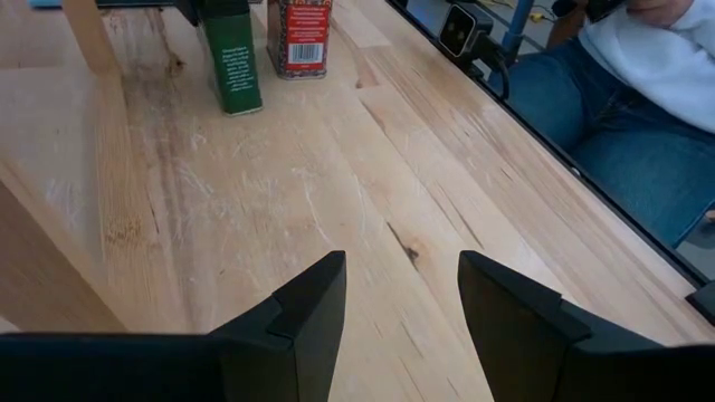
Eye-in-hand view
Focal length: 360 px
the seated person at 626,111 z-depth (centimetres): 58.1
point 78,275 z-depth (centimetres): 11.3
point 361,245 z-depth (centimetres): 24.1
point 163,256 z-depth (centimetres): 21.1
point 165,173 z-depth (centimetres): 25.0
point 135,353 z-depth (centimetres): 3.5
